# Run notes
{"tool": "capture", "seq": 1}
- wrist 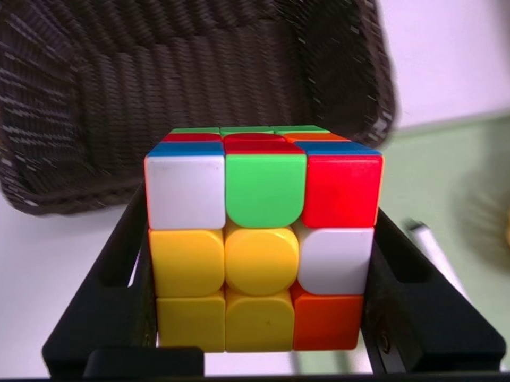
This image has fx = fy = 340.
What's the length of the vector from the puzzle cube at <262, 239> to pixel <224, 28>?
31.1 centimeters

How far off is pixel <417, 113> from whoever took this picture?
35.7 centimeters

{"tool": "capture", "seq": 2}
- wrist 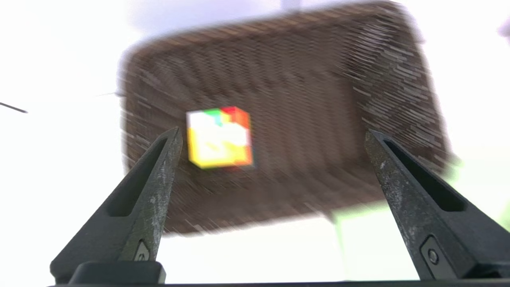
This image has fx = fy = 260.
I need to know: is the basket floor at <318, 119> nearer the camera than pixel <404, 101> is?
no

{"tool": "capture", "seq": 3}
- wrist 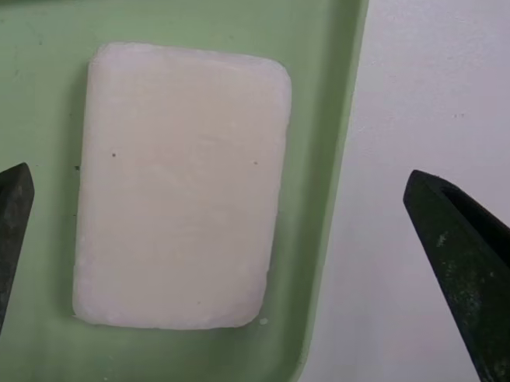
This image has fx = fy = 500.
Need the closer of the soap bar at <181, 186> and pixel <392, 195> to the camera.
the soap bar at <181, 186>

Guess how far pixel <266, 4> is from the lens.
17.0 centimeters

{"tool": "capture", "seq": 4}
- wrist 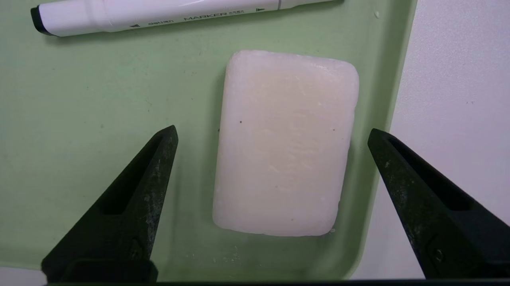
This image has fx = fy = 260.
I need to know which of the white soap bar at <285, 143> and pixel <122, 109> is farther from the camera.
pixel <122, 109>

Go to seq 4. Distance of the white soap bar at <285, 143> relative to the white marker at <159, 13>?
8.5 centimeters

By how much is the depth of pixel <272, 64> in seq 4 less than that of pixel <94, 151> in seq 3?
2.7 centimeters

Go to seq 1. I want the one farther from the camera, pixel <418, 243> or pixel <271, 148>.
pixel <418, 243>

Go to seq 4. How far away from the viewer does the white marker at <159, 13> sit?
12.0 centimeters

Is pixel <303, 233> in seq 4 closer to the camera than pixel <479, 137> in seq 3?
yes

